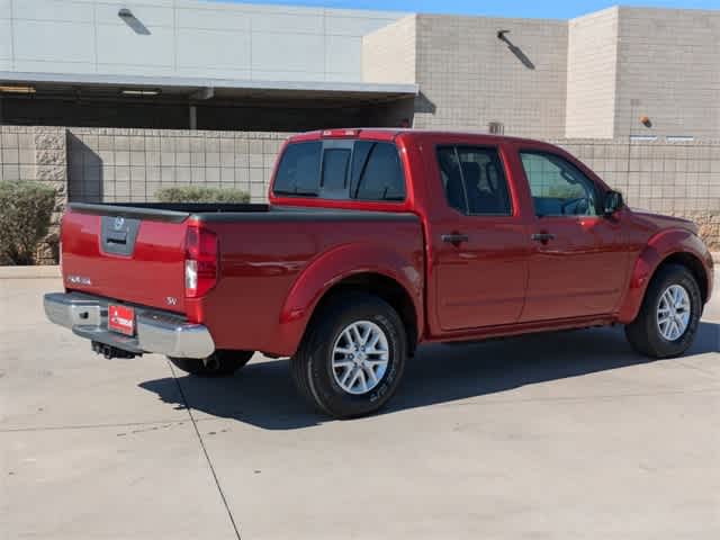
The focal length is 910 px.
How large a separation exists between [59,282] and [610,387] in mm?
8016

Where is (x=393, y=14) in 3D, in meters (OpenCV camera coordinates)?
(1.10, -8.49, 30.12)

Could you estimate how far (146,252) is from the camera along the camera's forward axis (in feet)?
18.2

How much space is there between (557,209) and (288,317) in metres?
2.77

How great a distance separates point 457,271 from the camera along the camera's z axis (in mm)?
6480

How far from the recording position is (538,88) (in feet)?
86.1

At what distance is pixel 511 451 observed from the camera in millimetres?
5430

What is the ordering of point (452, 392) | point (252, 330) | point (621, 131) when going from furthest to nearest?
point (621, 131)
point (452, 392)
point (252, 330)

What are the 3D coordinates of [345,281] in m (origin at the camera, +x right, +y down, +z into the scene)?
(-0.09, 0.08, 6.08)

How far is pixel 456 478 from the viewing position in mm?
4957

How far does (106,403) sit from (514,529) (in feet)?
10.9

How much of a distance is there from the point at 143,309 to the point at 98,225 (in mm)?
755

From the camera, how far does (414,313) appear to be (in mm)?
6348

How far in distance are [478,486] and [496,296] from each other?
2.18 m

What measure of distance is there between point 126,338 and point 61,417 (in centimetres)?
82

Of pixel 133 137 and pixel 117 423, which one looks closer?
pixel 117 423

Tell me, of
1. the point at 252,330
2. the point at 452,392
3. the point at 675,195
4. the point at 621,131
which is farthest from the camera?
the point at 621,131

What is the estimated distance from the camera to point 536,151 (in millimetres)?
7219

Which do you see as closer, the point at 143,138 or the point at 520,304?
the point at 520,304

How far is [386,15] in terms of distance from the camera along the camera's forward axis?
98.1 ft

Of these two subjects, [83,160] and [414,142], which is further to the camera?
[83,160]

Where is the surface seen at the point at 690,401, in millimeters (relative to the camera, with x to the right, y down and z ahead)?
(2425, 963, 6668)

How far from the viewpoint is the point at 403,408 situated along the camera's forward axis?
251 inches
